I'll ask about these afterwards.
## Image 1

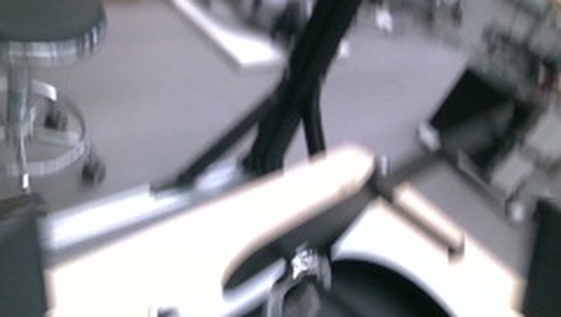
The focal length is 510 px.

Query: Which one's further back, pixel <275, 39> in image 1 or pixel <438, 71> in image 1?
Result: pixel <438, 71> in image 1
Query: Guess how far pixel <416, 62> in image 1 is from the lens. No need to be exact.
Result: 10 feet
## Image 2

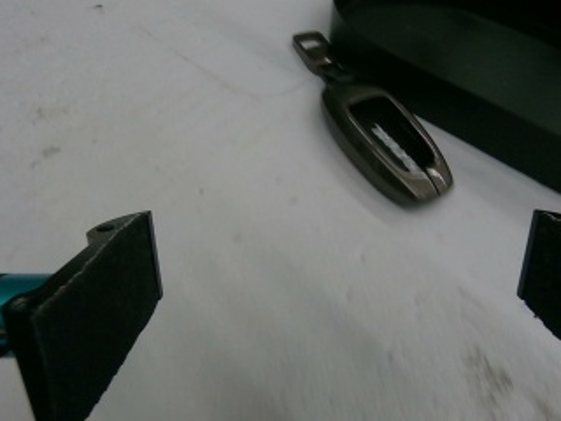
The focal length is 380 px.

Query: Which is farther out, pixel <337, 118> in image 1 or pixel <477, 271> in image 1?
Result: pixel <337, 118> in image 1
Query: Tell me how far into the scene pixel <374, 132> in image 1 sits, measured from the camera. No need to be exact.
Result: 7 feet
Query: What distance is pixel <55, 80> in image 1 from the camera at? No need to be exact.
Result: 5 feet
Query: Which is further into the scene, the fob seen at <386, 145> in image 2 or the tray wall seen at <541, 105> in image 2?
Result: the tray wall
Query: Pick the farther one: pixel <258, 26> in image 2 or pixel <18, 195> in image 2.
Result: pixel <258, 26> in image 2
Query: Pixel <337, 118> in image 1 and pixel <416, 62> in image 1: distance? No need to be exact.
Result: 3 feet
